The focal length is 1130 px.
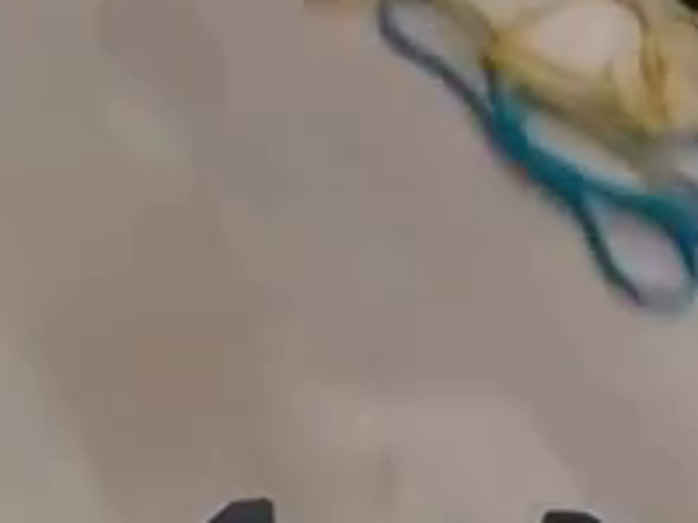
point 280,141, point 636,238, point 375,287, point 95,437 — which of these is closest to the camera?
point 95,437

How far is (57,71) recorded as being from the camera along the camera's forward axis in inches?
10.78

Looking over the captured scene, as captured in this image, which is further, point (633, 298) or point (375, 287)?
point (633, 298)

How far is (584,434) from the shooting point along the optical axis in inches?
10.14

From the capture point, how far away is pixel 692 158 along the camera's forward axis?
13.13 inches

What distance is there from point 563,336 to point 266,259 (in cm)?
7.4

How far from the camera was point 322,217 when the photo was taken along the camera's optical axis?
27.3cm

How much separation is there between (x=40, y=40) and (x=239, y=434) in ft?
0.379

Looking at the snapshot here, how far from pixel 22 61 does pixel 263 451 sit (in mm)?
115

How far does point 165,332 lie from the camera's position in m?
0.237

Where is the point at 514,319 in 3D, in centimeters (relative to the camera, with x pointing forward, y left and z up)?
(27.3, -3.9, -1.4)

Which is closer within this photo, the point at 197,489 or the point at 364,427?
the point at 197,489

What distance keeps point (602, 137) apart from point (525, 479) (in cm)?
12.0

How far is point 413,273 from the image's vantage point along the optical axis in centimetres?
27.1

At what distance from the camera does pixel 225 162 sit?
0.274 metres

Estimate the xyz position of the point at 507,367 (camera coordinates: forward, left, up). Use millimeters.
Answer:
(263, -36, -25)

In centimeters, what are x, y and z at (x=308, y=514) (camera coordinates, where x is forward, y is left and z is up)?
(22.2, 0.8, -5.0)

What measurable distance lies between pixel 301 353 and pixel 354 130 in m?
0.073

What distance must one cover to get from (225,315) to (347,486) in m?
0.046

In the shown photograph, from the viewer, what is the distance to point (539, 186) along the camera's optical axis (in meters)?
0.305

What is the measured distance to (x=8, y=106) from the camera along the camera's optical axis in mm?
262

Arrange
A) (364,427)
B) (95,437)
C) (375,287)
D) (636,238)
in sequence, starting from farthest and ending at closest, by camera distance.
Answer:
(636,238)
(375,287)
(364,427)
(95,437)
